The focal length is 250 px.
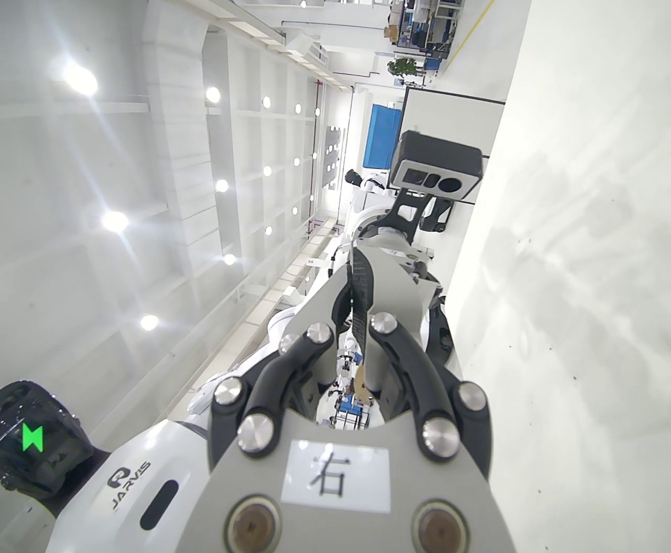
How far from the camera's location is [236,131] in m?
4.023

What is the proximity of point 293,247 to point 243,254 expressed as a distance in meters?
1.797

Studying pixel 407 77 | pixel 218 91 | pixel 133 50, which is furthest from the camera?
pixel 407 77

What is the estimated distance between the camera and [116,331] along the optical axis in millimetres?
2900

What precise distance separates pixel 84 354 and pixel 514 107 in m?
4.094

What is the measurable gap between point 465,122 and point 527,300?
183.6 centimetres

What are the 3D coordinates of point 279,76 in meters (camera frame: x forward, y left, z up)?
(4.640, 1.185, 3.667)

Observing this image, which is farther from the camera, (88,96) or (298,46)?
(298,46)

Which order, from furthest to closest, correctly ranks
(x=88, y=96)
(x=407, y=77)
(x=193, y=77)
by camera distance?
(x=407, y=77) > (x=193, y=77) > (x=88, y=96)

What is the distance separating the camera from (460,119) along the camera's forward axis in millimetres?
1658

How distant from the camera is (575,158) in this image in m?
0.229

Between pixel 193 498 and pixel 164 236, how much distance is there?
3738 mm

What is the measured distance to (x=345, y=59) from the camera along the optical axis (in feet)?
18.192

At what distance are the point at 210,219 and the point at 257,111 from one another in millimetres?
2214

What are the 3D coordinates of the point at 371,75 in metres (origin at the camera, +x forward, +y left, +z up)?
(5.751, -0.744, 4.533)

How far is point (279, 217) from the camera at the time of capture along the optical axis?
597.3 centimetres

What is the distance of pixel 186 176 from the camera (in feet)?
10.884

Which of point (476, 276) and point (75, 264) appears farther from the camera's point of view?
point (75, 264)

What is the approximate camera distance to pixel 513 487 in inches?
9.09

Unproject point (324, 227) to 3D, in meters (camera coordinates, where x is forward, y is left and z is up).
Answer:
(6.740, 0.407, 1.042)

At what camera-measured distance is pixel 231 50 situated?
355.3 cm

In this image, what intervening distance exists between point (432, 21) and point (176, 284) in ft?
21.074
